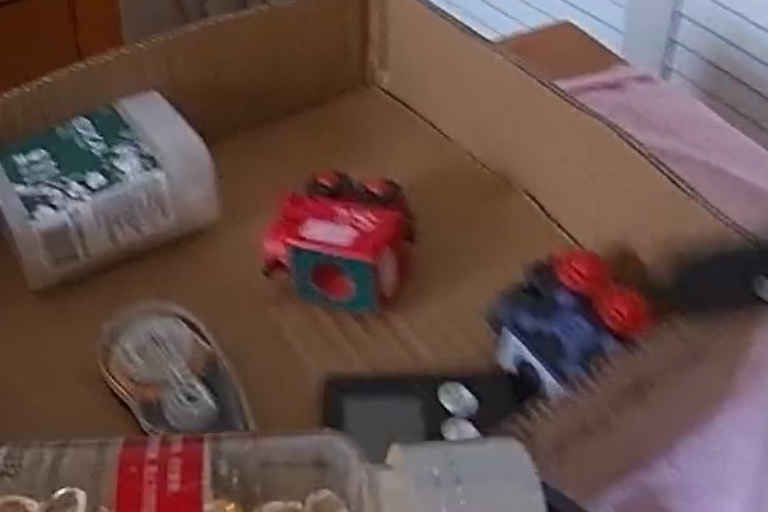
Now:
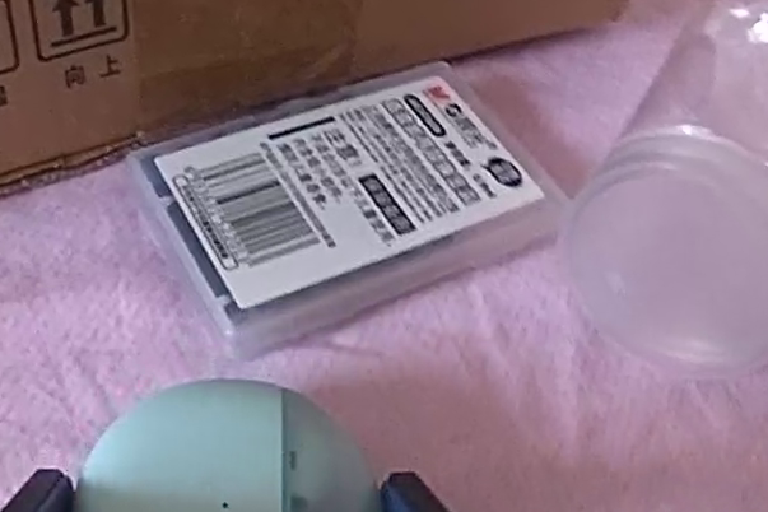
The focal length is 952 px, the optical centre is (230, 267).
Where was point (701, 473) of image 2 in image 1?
out of view
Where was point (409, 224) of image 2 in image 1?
out of view
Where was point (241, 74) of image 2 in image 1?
out of view
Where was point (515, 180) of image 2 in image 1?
out of view
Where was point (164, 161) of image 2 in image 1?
out of view
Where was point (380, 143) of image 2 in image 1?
out of view
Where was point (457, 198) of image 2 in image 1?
out of view
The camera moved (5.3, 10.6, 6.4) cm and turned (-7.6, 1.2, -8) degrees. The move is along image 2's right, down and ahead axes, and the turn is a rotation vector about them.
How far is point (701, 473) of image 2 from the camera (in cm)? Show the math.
Same point in image 1: out of view, so can't triangulate
Estimated depth ≈ 17.3 cm
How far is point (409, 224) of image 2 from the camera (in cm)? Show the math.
Same point in image 1: out of view, so can't triangulate
Estimated depth ≈ 20.0 cm
